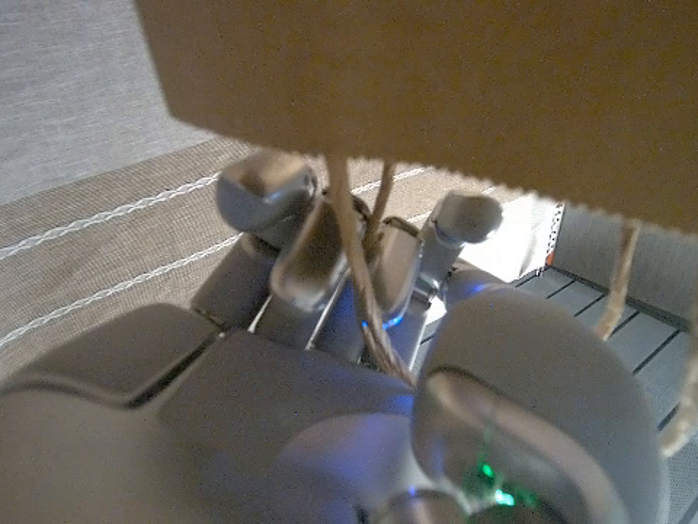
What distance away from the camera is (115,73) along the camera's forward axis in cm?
47.4

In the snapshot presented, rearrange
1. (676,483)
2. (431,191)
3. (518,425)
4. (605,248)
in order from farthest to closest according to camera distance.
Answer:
1. (605,248)
2. (676,483)
3. (431,191)
4. (518,425)

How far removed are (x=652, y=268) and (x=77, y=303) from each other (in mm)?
2349

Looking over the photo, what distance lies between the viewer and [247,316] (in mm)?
97

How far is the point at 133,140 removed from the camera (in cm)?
50.9

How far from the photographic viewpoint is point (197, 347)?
0.230ft

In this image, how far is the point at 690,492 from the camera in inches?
41.01

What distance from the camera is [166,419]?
5.7 cm

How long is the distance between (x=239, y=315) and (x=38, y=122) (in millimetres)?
547

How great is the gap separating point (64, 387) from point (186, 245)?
23.23 inches

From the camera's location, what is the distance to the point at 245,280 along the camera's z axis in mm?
99

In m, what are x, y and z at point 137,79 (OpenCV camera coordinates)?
(-0.293, -0.235, 0.487)

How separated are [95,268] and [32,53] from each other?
270 mm

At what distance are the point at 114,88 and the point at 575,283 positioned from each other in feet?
7.86

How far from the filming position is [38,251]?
20.01 inches

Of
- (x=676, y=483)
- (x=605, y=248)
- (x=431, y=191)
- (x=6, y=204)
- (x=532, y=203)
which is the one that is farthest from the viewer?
(x=605, y=248)

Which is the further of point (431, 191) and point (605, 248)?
point (605, 248)

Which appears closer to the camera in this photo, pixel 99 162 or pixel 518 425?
pixel 518 425

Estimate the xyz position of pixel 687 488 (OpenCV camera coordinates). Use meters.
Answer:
(1.227, 0.759, 1.053)

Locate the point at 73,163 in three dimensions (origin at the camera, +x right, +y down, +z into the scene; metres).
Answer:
(-0.382, -0.126, 0.489)

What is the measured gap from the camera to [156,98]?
0.50 metres

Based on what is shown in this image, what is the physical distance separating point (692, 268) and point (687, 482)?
0.95 m
